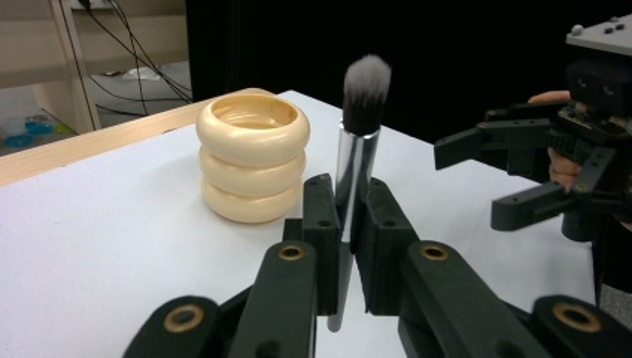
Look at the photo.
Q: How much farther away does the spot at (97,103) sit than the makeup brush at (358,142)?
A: 181.4 cm
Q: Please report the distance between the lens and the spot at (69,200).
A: 30.4 cm
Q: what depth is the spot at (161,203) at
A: 31.9 cm
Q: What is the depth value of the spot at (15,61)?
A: 122.1 cm
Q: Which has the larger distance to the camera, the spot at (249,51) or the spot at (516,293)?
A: the spot at (249,51)
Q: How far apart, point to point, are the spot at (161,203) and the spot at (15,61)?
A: 141.7 cm
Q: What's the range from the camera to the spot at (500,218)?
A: 19.3 cm
